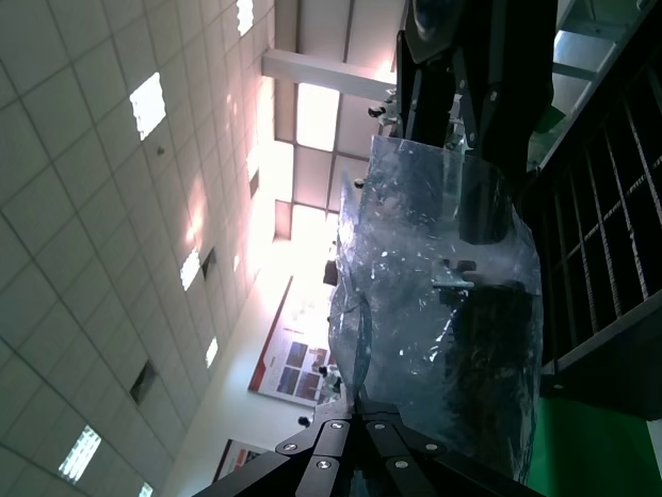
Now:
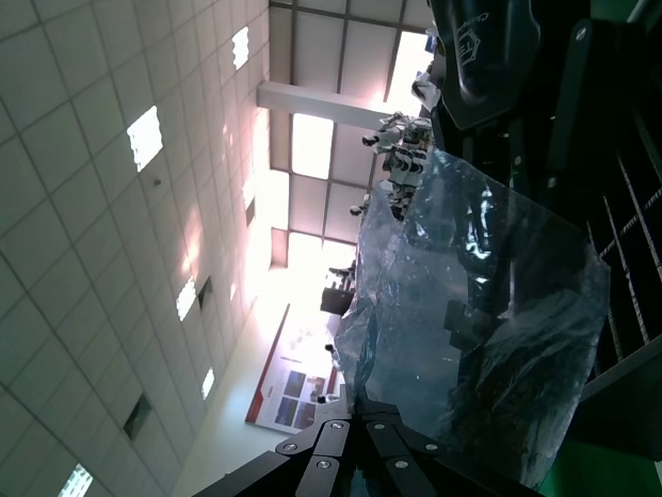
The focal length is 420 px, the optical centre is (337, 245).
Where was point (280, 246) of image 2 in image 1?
[284, 219]
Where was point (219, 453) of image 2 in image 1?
[222, 419]
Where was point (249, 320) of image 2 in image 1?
[253, 292]
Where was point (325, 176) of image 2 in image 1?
[330, 148]
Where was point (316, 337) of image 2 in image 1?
[318, 309]
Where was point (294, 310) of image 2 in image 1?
[297, 283]
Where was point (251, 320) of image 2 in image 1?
[254, 292]
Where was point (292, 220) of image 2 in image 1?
[296, 192]
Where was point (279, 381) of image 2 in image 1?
[282, 351]
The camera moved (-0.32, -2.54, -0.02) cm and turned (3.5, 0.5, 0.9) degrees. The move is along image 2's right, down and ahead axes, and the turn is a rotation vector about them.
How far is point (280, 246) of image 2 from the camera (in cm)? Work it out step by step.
Match in image 1: (284, 219)
Lens distortion: small
Corrected for the turn = (284, 219) rotated by (-3.5, -0.5, -0.9) degrees = (280, 246)
Parallax in x = 280 - 280 = 0 px, too small to triangulate
Depth ≈ 866.7 cm
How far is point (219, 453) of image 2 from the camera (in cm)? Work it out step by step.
Match in image 1: (222, 419)
Lens distortion: small
Corrected for the turn = (222, 419) rotated by (-3.5, -0.5, -0.9) degrees = (218, 452)
Parallax in x = 218 - 219 = -1 px, too small to triangulate
Depth ≈ 647.2 cm
